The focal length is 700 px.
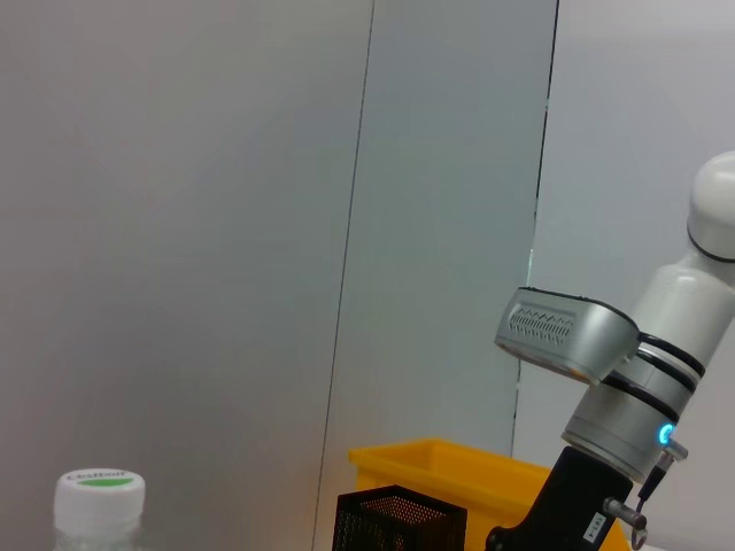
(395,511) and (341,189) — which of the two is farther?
(341,189)

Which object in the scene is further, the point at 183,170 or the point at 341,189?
the point at 341,189

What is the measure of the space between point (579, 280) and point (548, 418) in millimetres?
199

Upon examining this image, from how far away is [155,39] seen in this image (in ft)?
1.71

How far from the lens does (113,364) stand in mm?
510

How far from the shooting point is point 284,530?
0.66 meters

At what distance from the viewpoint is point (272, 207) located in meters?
0.62

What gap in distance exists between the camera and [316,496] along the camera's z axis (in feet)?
2.26

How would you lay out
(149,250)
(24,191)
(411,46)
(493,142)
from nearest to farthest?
(24,191)
(149,250)
(411,46)
(493,142)

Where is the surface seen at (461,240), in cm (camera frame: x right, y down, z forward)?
(12.7, -4.8, 87.2)

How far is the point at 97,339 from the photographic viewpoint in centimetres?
50.0

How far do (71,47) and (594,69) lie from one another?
76.0cm

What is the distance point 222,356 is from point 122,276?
4.56 inches

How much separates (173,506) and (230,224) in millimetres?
231

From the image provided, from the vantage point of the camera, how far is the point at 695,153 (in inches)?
35.70

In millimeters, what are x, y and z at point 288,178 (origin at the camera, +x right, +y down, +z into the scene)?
(-64, -91, 635)

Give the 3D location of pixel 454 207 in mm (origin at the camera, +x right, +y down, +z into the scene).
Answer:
(116, -88, 856)

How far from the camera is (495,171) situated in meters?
0.93

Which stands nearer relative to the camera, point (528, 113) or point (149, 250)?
point (149, 250)

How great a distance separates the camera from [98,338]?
1.639 feet

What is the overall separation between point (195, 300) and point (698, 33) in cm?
75.7

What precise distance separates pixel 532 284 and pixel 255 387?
53.5 centimetres

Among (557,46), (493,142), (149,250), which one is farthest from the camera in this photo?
(557,46)
